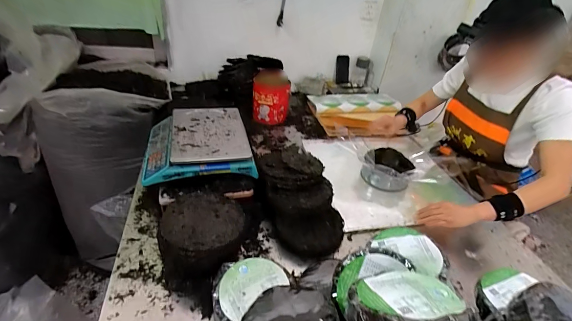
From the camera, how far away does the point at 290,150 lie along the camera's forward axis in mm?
1047

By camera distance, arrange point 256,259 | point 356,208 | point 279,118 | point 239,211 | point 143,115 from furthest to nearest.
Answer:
point 279,118
point 143,115
point 356,208
point 239,211
point 256,259

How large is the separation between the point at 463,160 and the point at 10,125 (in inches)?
71.26

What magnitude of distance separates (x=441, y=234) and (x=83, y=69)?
175.9 cm

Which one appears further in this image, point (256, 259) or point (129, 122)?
point (129, 122)

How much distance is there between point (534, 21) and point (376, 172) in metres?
0.70

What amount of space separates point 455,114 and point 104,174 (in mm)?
1491

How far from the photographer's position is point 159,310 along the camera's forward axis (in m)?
0.67

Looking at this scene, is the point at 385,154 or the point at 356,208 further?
the point at 385,154

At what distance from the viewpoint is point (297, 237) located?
0.83 m

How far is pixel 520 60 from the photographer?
1.10m

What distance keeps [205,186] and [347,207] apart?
0.47 meters

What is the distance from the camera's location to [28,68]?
1247 millimetres

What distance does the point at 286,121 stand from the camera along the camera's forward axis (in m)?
1.48

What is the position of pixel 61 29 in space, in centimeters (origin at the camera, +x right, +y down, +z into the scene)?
(-106.2, -62.1, 144.7)

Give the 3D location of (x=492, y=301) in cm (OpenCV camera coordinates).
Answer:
(42.7, 29.2, 63.3)

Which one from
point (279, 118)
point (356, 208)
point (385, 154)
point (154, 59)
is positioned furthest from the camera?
point (154, 59)

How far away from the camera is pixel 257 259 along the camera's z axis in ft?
2.35

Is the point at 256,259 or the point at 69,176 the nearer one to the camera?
the point at 256,259

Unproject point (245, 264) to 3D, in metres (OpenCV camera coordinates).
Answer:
(-0.092, 0.240, 0.704)

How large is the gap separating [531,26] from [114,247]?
1.93m

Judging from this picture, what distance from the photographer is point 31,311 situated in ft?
3.68

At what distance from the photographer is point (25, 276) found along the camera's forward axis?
130.1 centimetres
